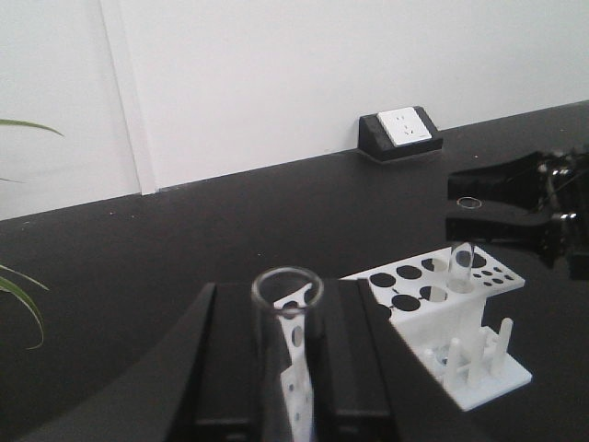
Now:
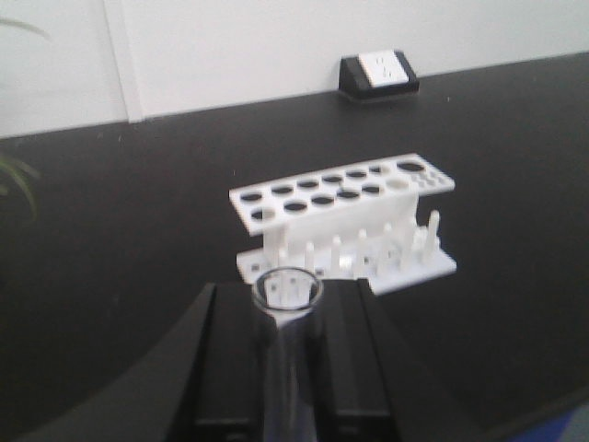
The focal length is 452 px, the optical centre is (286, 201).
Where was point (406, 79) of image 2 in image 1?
[429, 136]
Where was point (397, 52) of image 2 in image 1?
[417, 108]
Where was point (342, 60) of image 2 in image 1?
[361, 119]
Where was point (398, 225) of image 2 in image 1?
[464, 332]
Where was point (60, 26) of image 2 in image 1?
[70, 102]
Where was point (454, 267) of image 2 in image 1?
[529, 376]
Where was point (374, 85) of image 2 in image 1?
[396, 144]
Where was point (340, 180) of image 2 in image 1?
[391, 279]
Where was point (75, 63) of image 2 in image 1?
[86, 138]
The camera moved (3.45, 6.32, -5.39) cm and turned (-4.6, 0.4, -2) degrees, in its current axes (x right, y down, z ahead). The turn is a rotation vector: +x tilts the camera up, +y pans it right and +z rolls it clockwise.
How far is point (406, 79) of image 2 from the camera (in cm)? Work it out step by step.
In image 1: (429, 136)
Lens distortion: small
Without the rotation = (429, 136) rotated by (4.6, -0.4, 2) degrees = (430, 104)
Parallax in y = 104 − 79 = 25 px
Pixels from centre = 104 − 201 = -97 px
Depth = (focal length × move down − pixels from centre × move ahead) / parallax = (452 × 6.32 − (-97) × (-5.39)) / 25 = (2856.64 − 522.83) / 25 = 2333.81 / 25 = 93.4 cm
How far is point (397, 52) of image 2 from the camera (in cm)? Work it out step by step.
In image 1: (417, 108)
Lens distortion: small
Without the rotation = (417, 108) rotated by (4.6, -0.4, 2) degrees = (420, 74)
Parallax in x = 420 − 397 = 23 px
Pixels from centre = 420 − 286 = 134 px
Depth = (focal length × move right − pixels from centre × move ahead) / parallax = (452 × 3.45 − 134 × (-5.39)) / 23 = (1559.4 − (-722.26)) / 23 = 2281.66 / 23 = 99.2 cm
